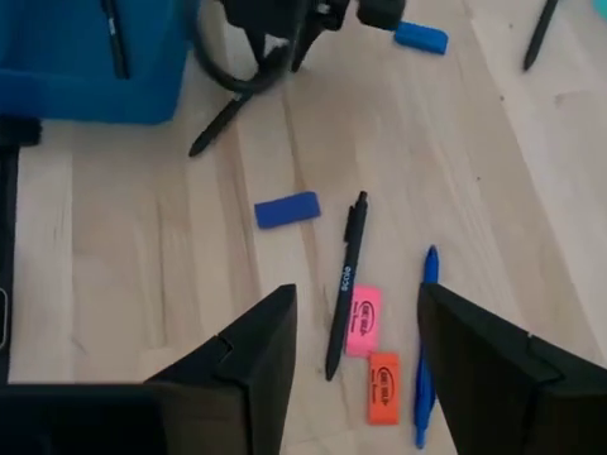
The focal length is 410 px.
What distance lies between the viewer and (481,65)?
371mm

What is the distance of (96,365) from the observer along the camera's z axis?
292mm

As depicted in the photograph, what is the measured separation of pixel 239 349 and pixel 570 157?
0.368 meters

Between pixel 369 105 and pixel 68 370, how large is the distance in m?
0.312

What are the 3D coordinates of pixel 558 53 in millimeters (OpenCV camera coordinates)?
(238, -163, 374)

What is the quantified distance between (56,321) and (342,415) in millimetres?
216

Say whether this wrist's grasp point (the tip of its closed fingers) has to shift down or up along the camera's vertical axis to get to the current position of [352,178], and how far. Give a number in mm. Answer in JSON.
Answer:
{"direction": "up", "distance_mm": 59}

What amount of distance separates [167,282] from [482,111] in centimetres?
29.9

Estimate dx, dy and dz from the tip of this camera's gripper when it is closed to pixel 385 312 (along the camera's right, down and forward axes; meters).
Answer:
(0.046, 0.044, 0.192)

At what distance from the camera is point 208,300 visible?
0.306 meters

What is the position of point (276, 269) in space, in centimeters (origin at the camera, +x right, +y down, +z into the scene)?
(-2.0, 3.2, 31.2)

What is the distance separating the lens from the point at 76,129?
0.356m

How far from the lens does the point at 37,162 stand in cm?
34.7

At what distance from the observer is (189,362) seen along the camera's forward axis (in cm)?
6.5

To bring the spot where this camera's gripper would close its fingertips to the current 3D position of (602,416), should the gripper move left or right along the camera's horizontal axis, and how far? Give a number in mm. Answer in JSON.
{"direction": "right", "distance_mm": 20}

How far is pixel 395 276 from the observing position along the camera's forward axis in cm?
30.9

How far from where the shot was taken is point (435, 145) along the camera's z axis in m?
0.345

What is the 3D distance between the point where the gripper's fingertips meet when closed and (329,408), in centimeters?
20.1

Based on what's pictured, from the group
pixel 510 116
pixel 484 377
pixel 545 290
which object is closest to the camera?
pixel 484 377

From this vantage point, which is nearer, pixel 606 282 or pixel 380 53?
pixel 606 282

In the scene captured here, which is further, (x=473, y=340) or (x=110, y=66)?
(x=110, y=66)

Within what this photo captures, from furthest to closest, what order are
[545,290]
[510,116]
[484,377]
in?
[510,116] > [545,290] > [484,377]

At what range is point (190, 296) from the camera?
0.307m

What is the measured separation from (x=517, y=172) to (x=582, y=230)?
6.7cm

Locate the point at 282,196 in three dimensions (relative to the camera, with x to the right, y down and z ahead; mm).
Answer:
(-17, -25, 332)

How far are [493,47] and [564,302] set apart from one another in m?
0.239

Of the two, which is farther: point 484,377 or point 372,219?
point 372,219
